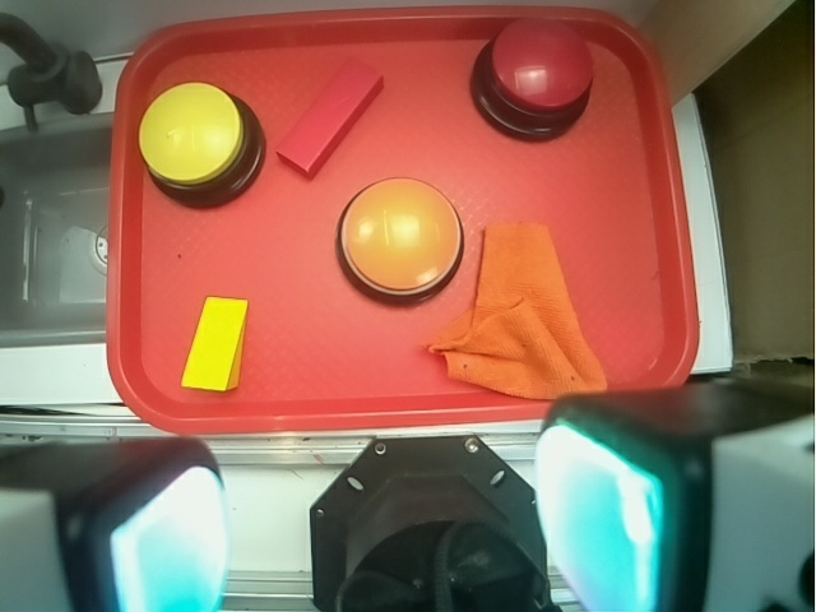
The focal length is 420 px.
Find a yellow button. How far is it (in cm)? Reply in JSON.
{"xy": [194, 133], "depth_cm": 27.1}
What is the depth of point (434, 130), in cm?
30.7
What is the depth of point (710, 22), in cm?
23.7
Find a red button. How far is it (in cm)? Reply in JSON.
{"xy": [538, 66], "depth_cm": 27.8}
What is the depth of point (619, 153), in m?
0.310
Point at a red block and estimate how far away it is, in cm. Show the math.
Location: (329, 119)
Edges: (292, 166), (369, 67)
Size in pixels = sqrt((369 - 292)^2 + (166 - 67)^2) = 125 px
Physical size: about 9.1 cm
Distance = focal length * physical size / size in pixels = 420 * 9.1 / 125 = 30.6 cm
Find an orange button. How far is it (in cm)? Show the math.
Location: (399, 233)
Edges: (338, 239), (463, 239)
Size in pixels = 463 - 338 = 125 px
Physical size: about 8.4 cm
Distance = focal length * physical size / size in pixels = 420 * 8.4 / 125 = 28.2 cm
